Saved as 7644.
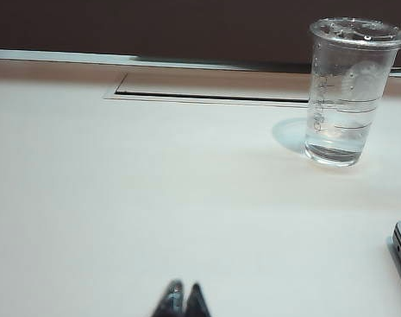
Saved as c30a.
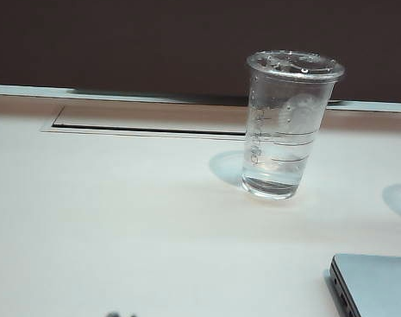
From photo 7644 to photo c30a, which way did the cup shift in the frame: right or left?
Left.
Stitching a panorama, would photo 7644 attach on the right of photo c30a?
No.
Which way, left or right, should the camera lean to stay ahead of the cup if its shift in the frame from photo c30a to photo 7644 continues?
Right.
